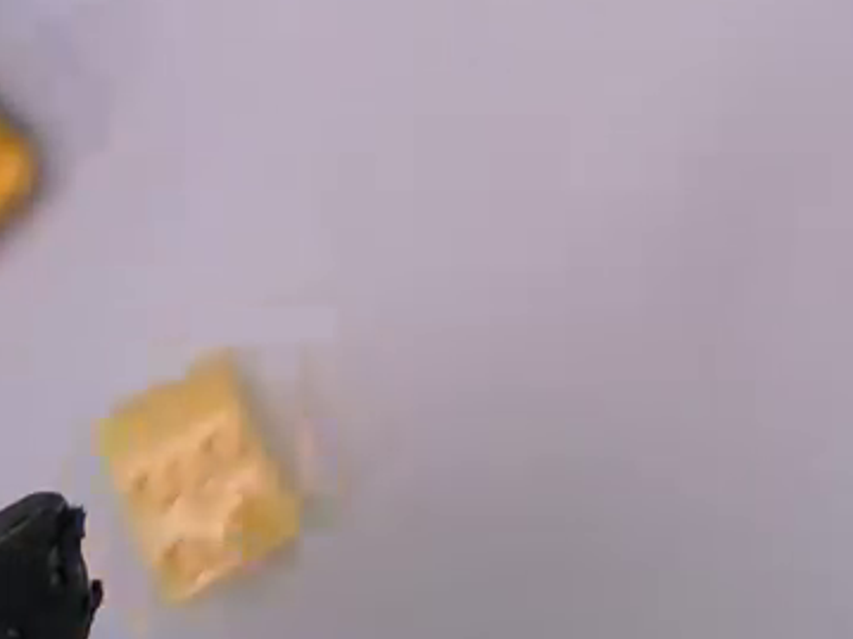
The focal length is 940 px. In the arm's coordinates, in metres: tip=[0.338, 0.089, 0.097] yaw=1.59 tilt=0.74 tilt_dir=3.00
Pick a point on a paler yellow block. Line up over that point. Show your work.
Paler yellow block: at (207, 497)
Where the gripper would land: (459, 496)
Gap right in the picture ≈ -0.054 m
Gap up in the picture ≈ 0.001 m
Picture right, in the arm's axes = (cos(yaw), sin(yaw)) = (cos(1.59), sin(1.59)) = (-0.019, 1.000)
Picture up, in the arm's axes = (-sin(yaw), cos(yaw)) = (-1.000, -0.019)
Move = gap right * picture right + gap up * picture up = -0.054 * (-0.019, 1.000) + 0.001 * (-1.000, -0.019) = (0.000, -0.054) m
New position = tip + move = (0.338, 0.089) + (0.000, -0.054) = (0.338, 0.035) m
Distance to move = sqrt(0.000^2 + (-0.054)^2) = 0.054 m
Already lined up (within 0.02 m)? 0.054 >= 0.02, so no
